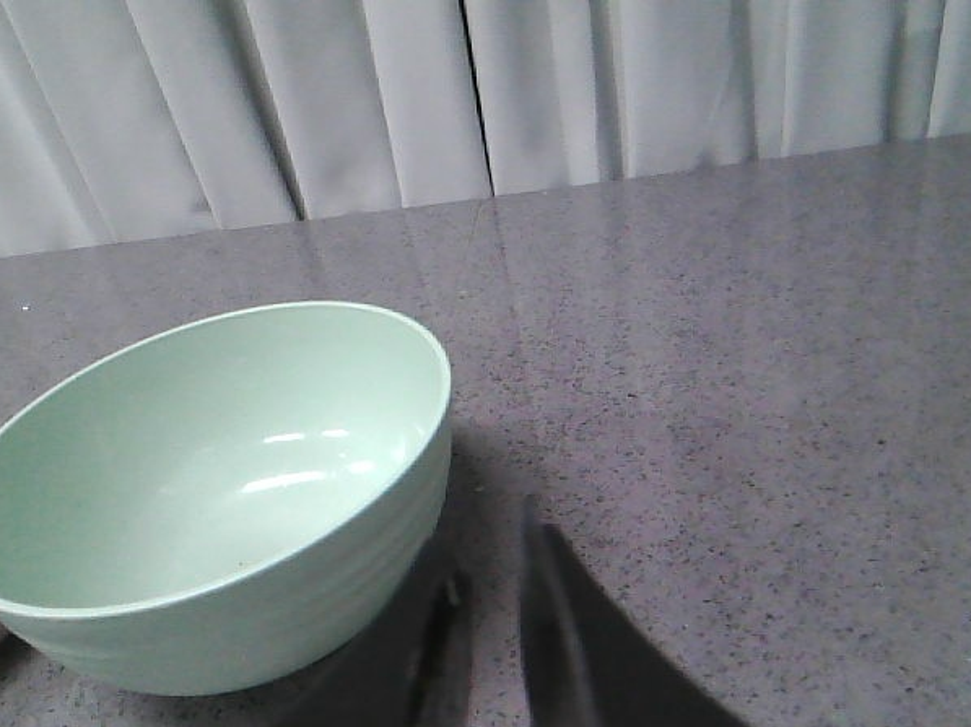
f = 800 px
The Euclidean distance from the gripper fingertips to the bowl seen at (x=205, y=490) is 32.3 cm.
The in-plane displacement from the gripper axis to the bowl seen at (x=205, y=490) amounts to 14.2 cm to the left and 12.8 cm down.
